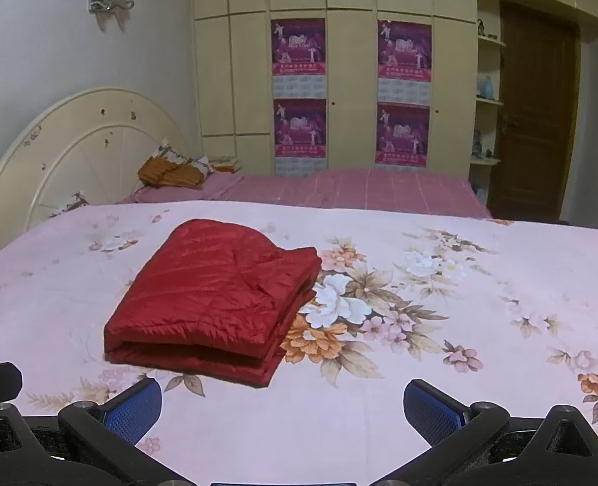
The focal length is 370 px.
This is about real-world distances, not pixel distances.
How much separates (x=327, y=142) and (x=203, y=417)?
260.3cm

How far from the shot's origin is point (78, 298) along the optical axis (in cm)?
52.6

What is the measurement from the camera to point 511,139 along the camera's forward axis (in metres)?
2.92

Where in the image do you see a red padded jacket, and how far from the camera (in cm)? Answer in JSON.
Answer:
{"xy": [214, 297], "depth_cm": 41.8}

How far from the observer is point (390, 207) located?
5.414ft

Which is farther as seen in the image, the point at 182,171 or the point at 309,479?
the point at 182,171

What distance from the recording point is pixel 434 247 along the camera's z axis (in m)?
0.70

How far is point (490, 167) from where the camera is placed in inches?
120.04

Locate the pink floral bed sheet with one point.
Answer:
(458, 397)

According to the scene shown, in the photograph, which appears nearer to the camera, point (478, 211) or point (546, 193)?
point (478, 211)

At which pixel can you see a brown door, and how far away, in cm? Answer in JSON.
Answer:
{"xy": [533, 113], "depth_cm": 277.6}

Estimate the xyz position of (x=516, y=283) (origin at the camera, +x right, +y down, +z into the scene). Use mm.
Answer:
(390, 60, 572)

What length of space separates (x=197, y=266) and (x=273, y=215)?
0.40 metres

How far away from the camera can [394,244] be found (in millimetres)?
712

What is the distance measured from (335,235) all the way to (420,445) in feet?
1.64

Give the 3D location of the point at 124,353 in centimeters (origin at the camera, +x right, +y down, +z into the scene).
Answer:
(-21.3, 12.9, 39.4)

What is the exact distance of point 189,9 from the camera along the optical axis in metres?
2.34

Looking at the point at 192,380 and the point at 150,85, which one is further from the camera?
the point at 150,85

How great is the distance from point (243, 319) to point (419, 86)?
2595 millimetres

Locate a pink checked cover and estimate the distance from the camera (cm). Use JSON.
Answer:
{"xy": [359, 188], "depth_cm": 192.0}

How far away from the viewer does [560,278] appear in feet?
1.92
